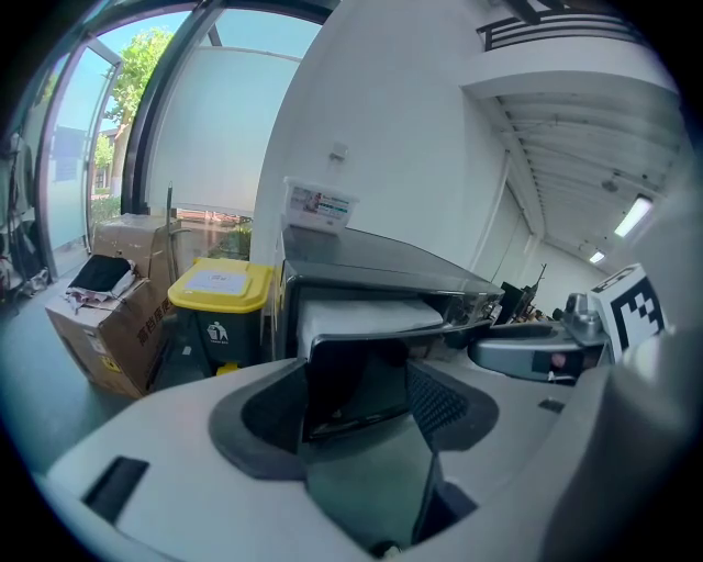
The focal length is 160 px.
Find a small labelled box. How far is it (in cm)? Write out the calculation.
Location: (319, 206)
Opposite edges: (286, 199), (350, 216)
Span in the image = sqrt((350 - 286)**2 + (216 - 199)**2) = 66 px
Physical span ~ 13.6 cm
Distance from the camera = focal length * physical span / span in the image = 160 * 13.6 / 66 = 33.0 cm
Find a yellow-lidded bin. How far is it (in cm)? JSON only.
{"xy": [220, 288], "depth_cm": 48.7}
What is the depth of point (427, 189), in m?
1.11
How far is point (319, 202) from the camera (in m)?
0.31
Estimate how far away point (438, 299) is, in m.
0.21
